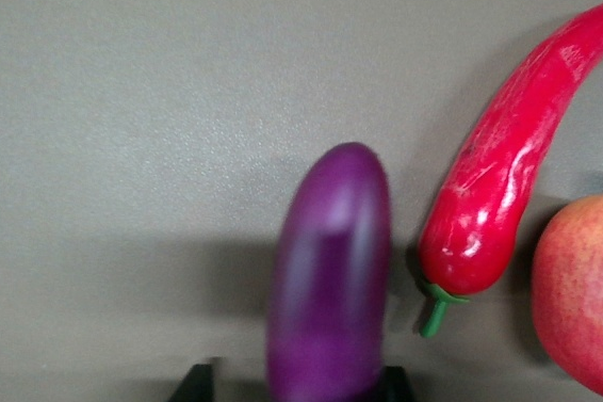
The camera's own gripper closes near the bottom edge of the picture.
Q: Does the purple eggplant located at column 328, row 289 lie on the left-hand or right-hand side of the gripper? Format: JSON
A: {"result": "right"}
